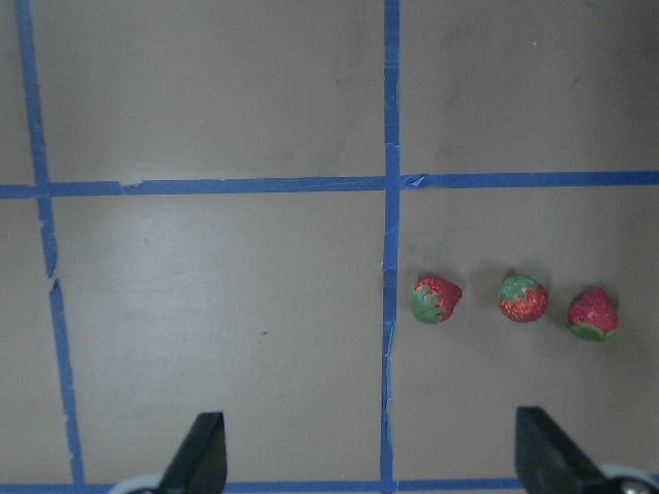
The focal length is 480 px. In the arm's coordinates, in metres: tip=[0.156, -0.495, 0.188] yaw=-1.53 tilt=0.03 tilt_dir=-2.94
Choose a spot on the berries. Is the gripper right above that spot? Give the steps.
Berries: pixel (523, 298)
Going straight down, the gripper lands at: (348, 292)
Error right in the picture ≈ 0.115 m
Error up in the picture ≈ -0.001 m
Picture right, in the arm's axes = (cos(yaw), sin(yaw)) = (cos(-1.53), sin(-1.53)) = (0.041, -0.999)
Picture up, in the arm's axes = (-sin(yaw), cos(yaw)) = (0.999, 0.041)
Move = error right · picture right + error up · picture up = 0.115 · (0.041, -0.999) + (-0.001) · (0.999, 0.041) = (0.004, -0.115) m
New position = tip + move = (0.156, -0.495) + (0.004, -0.115) = (0.160, -0.610) m
Distance to move = √(0.004² + (-0.115)²) = 0.115 m
Lined up (within 0.02 m)? 0.115 ≥ 0.02, so no
